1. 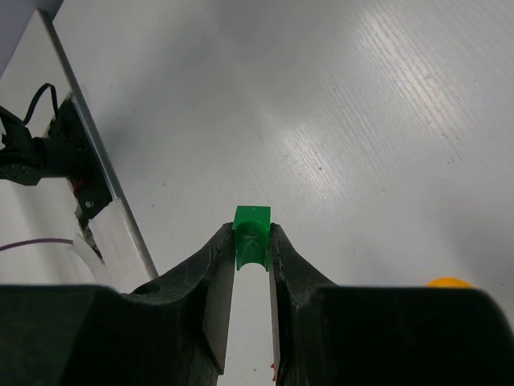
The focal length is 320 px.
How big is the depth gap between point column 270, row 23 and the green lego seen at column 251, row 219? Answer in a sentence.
The range offset of point column 270, row 23 beyond the green lego seen at column 251, row 219 is 19.5 centimetres.
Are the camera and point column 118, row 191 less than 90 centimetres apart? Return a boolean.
true
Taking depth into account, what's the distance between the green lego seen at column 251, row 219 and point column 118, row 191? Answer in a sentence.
The distance of the green lego seen at column 251, row 219 from point column 118, row 191 is about 40.5 centimetres.
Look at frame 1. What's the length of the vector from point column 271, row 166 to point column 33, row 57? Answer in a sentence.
Measured in 3D, the distance from point column 271, row 166 to point column 33, row 57 is 54.5 centimetres.
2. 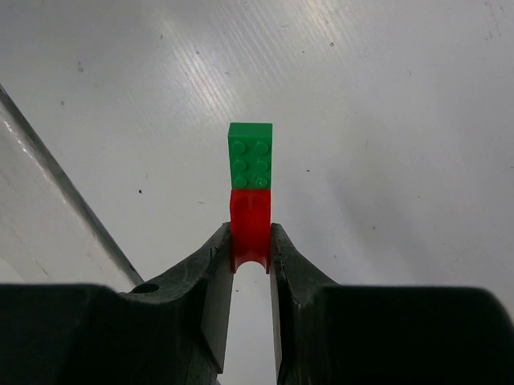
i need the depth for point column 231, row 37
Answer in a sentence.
In camera coordinates, point column 231, row 37 has a depth of 25.5 centimetres.
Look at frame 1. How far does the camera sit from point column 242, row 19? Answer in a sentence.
The distance between the lens and point column 242, row 19 is 34.9 centimetres.
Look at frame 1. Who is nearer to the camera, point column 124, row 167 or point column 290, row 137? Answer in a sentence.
The nearer to the camera, of point column 124, row 167 and point column 290, row 137, is point column 290, row 137.
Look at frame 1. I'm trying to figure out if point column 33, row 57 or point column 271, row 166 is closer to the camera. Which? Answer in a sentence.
From the camera's viewpoint, the closer of point column 33, row 57 and point column 271, row 166 is point column 271, row 166.
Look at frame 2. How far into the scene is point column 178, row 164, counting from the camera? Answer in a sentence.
The image puts point column 178, row 164 at a depth of 29.4 centimetres.
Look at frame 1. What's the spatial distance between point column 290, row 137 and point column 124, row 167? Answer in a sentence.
Measured point to point, point column 290, row 137 and point column 124, row 167 are 27.5 centimetres apart.
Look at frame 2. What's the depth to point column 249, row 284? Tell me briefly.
Point column 249, row 284 is at a depth of 7.8 centimetres.
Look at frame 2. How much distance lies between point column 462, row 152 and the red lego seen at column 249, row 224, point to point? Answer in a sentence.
Point column 462, row 152 and the red lego seen at column 249, row 224 are 21.5 centimetres apart.
